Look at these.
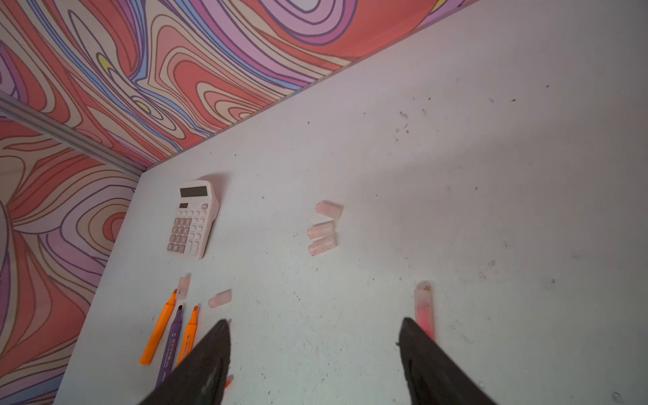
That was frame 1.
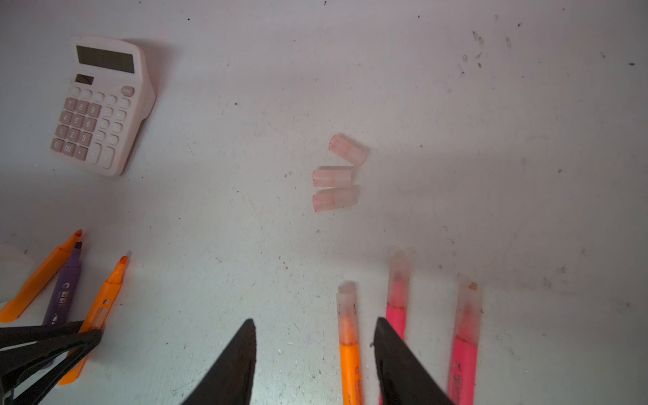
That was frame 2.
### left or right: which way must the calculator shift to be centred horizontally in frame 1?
Right.

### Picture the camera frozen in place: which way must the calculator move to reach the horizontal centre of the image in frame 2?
Right.

